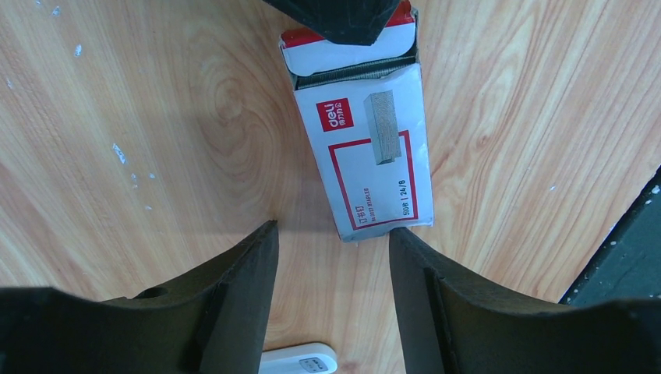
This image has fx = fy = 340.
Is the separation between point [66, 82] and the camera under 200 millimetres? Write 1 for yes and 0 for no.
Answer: 1
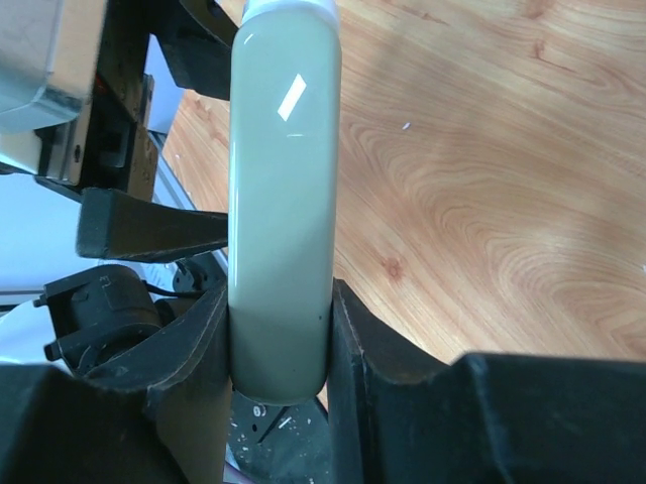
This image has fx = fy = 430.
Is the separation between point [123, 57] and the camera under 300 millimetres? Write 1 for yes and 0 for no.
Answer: 1
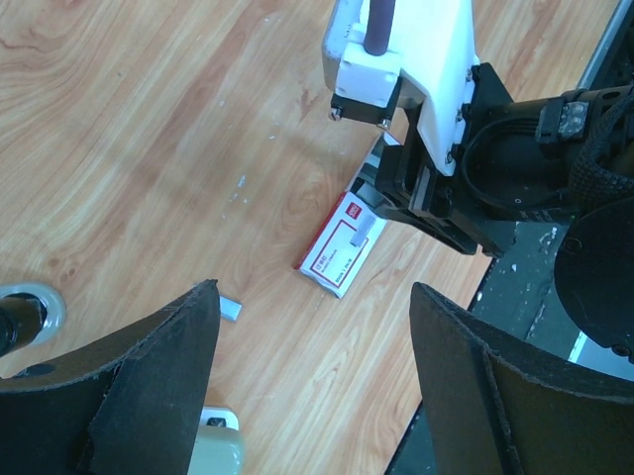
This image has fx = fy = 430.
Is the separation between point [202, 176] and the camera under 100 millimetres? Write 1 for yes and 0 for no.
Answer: 0
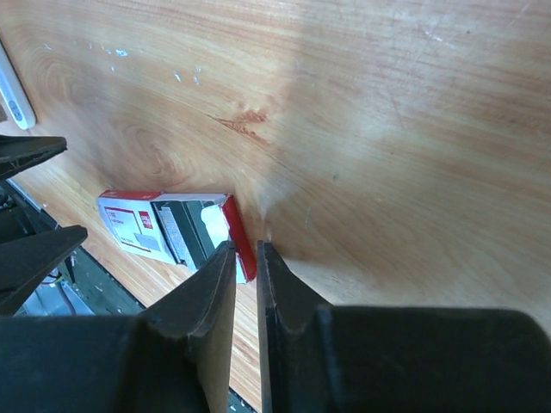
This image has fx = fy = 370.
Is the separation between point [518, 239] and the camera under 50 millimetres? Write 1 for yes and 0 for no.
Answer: 0
